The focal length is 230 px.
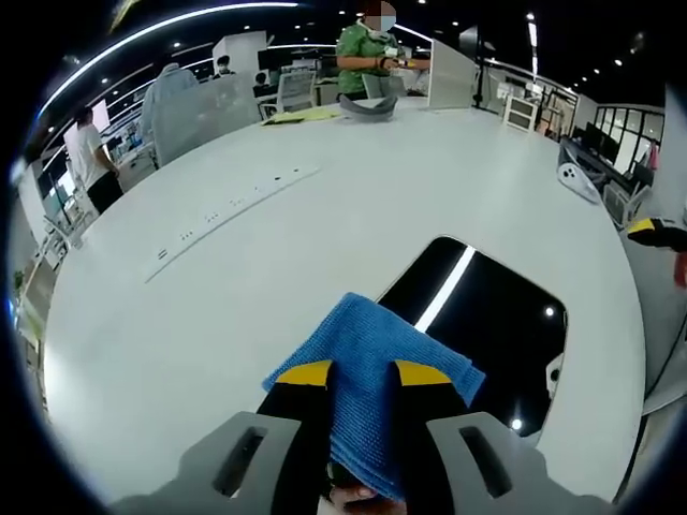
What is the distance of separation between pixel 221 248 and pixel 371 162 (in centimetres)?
26.4

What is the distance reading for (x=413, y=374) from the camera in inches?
3.64

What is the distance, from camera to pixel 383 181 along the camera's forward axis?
0.983ft

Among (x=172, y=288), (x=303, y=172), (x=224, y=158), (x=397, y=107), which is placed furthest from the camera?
(x=397, y=107)

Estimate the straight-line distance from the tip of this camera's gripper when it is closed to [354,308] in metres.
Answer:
0.026

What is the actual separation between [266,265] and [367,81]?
1.438 m

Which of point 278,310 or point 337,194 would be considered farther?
point 337,194

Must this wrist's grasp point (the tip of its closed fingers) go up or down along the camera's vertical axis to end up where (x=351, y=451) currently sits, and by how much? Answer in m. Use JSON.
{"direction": "down", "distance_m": 0.043}

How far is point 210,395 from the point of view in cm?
11.6

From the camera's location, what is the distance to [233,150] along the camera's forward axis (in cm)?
46.4

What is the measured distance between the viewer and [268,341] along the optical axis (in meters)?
0.149

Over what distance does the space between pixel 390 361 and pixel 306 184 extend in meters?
0.263

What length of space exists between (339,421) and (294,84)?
109.78 inches

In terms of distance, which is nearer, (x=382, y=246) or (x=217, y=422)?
(x=217, y=422)

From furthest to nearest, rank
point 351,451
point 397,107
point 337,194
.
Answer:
point 397,107, point 337,194, point 351,451

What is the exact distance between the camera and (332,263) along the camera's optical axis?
0.199 m

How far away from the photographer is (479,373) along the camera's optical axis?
11.4cm

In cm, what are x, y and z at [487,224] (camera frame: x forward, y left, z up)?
(23.7, -15.8, 4.6)

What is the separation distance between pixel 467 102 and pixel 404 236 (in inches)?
57.76

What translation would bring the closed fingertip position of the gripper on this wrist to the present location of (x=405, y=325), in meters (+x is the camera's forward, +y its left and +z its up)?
(0.009, -0.033, 0.012)

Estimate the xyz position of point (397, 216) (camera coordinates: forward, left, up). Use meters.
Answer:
(0.245, -0.046, 0.052)

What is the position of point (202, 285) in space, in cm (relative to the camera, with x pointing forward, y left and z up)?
(18.2, 14.8, -2.2)

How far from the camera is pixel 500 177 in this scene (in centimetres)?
33.7

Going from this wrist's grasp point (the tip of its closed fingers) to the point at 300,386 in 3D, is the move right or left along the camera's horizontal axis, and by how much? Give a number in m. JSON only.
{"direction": "left", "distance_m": 0.021}

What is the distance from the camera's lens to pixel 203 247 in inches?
8.64

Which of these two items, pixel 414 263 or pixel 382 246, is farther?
pixel 382 246

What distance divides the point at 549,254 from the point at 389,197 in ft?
0.714
